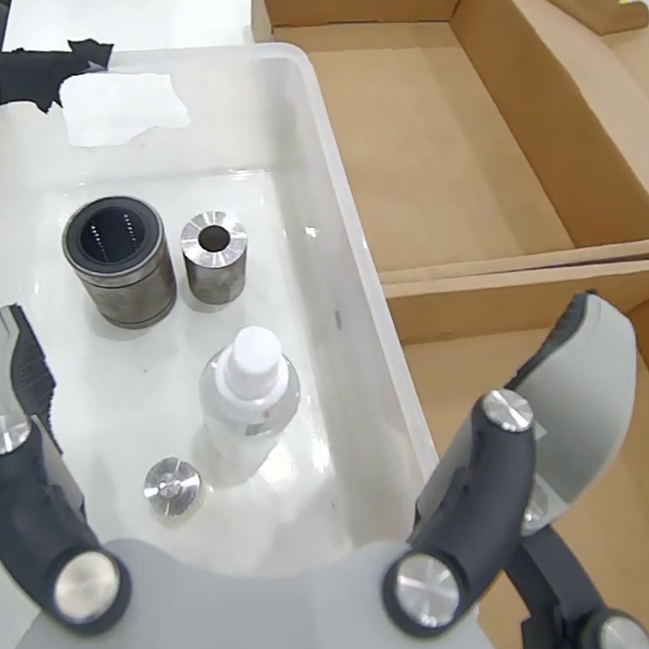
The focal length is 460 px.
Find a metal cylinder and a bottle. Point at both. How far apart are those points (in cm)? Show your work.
Metal cylinder: pixel (114, 241), depth ≈ 26.5 cm
Bottle: pixel (249, 383), depth ≈ 14.7 cm
Offset across the image ≈ 10.3 cm
Depth offset = 26.5 - 14.7 = 11.8 cm
Distance = √(offset across the image² + depth offset²) = √(10.3² + 11.8²) = 15.7 cm
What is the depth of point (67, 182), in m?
0.327
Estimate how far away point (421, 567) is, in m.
0.058
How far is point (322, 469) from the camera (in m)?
0.255
